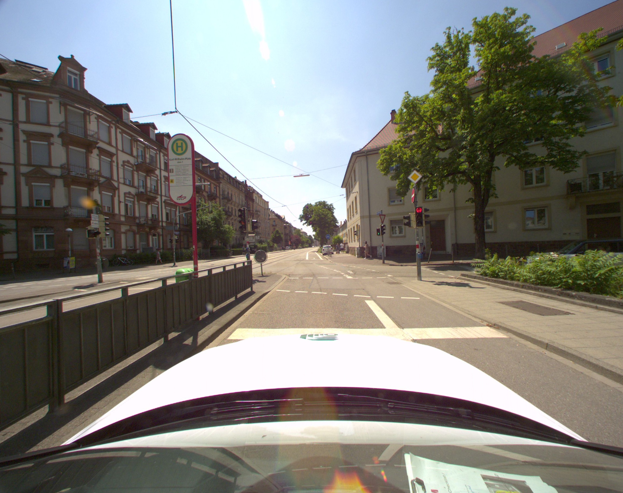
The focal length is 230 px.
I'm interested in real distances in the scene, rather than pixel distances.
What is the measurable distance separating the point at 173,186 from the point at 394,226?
20.5 m

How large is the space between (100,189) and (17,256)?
8305mm

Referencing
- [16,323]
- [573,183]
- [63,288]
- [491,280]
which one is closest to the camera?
[16,323]

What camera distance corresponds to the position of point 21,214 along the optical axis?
19788 mm

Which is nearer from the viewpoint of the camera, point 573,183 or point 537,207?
point 573,183

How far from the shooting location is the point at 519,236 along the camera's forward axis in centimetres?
1743

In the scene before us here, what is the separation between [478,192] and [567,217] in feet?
20.9

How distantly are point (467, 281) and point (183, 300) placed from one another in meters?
9.23

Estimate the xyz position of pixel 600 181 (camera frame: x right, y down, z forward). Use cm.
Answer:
(1818, -404, 1490)

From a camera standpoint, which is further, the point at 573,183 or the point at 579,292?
the point at 573,183

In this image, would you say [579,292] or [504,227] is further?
[504,227]

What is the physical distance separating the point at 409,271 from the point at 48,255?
96.7 feet

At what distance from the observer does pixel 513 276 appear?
294 inches

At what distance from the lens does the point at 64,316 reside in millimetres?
5584

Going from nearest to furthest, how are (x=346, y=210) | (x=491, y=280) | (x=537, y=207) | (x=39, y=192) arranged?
(x=491, y=280), (x=537, y=207), (x=39, y=192), (x=346, y=210)

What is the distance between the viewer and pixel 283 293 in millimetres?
7769

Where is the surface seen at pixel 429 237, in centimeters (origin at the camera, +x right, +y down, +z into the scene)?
(1033, -65, 2118)

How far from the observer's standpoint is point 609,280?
18.1 feet

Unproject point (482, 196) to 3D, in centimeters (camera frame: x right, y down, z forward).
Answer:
(1146, -329, 1598)

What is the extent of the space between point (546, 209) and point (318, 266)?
16711 millimetres

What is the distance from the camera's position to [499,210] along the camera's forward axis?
18061 mm

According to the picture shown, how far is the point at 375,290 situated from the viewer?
26.2ft

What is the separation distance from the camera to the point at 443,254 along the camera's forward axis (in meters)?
20.2
